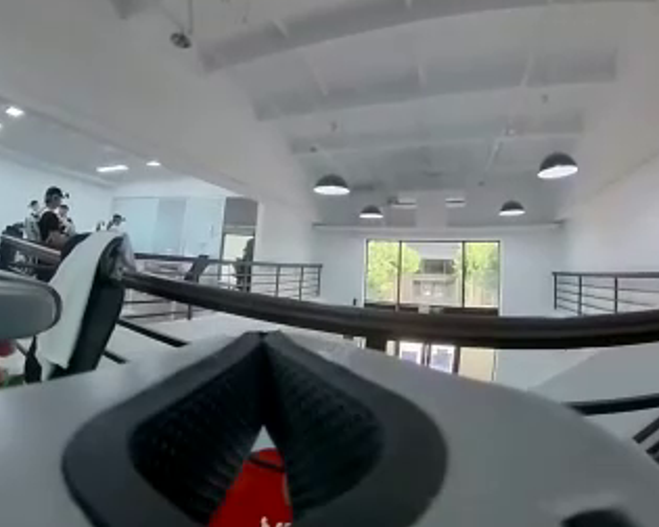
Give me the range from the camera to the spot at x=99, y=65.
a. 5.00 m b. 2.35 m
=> b
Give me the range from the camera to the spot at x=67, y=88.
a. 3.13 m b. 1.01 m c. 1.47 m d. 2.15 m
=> d
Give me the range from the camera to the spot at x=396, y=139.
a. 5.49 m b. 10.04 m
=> a
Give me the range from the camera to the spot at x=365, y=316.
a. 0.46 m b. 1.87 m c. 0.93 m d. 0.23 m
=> c
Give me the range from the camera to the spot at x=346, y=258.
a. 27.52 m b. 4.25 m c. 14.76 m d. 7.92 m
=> d
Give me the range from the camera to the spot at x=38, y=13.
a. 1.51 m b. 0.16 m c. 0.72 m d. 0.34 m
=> a
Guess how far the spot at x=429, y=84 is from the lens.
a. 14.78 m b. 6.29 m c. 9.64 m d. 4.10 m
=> d
